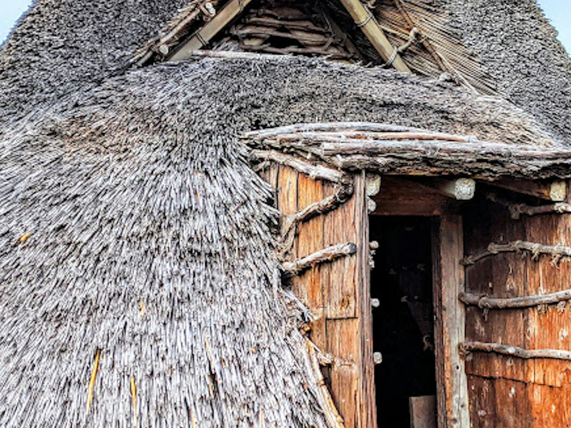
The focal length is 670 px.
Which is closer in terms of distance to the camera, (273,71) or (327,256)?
(327,256)

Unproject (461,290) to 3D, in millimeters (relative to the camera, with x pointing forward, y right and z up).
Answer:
(4687, 1248, -541)

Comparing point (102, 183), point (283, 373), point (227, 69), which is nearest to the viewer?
point (283, 373)

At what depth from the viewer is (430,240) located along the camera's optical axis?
5497 millimetres

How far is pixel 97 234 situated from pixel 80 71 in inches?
88.5

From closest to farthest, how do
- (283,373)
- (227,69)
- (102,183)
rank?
1. (283,373)
2. (102,183)
3. (227,69)

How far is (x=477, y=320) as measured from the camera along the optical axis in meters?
4.54

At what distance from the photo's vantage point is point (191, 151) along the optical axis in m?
4.42

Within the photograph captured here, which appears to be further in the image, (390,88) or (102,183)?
(390,88)

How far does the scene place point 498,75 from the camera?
6718 mm

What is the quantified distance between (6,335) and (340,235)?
6.22 ft

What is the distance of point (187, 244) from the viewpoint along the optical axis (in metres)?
3.93

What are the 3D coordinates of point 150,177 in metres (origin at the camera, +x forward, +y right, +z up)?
(4.30, -0.85, 0.23)

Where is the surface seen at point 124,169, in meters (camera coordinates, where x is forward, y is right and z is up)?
(4.45, -1.04, 0.29)

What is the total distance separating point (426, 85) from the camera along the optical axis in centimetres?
582

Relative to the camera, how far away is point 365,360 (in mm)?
3357

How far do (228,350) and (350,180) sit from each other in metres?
1.10

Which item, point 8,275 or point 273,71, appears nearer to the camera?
point 8,275

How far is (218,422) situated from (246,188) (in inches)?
58.3

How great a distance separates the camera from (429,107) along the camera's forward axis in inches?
203

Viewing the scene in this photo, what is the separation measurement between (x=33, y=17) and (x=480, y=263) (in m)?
4.42

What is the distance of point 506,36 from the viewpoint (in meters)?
7.25

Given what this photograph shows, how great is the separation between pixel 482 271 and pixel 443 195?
592mm
